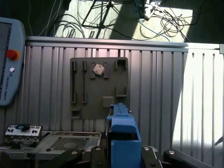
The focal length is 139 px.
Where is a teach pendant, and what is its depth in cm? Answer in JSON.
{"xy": [8, 59], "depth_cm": 45.7}
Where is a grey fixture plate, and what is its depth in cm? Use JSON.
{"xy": [98, 87], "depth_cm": 48.9}
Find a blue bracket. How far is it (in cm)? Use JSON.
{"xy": [122, 134], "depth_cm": 11.5}
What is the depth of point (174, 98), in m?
0.507
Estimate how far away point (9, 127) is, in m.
0.362
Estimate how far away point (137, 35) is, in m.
1.370
